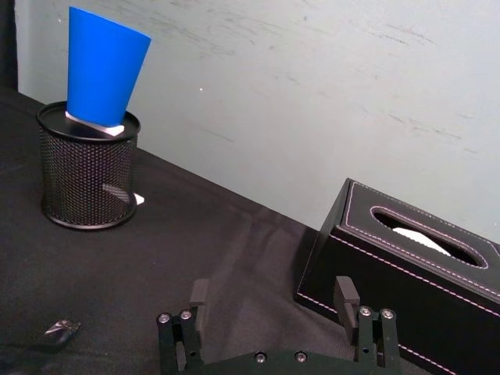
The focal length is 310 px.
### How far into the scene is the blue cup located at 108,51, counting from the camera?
Looks like 0.234 m.

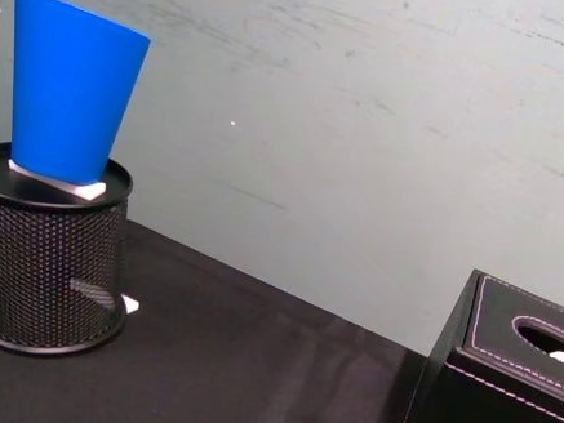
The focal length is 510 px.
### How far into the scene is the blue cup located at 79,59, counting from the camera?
Looks like 0.234 m.

